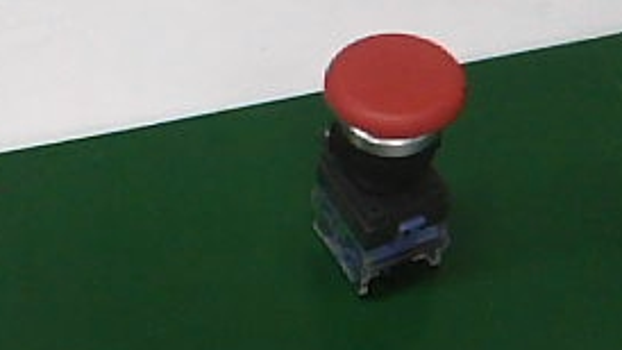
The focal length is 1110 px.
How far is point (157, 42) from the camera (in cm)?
52.2
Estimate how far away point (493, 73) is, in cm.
40.2
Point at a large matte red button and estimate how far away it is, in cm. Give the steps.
Pixel: (396, 87)
Opposite edges: (325, 86), (464, 86)
Apparent span = 464 - 325 = 139 px
Physical span ~ 3.7 cm
Distance from the camera = focal length * physical span / apparent span = 1110 * 3.7 / 139 = 29.5 cm
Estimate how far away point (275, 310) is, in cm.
34.8
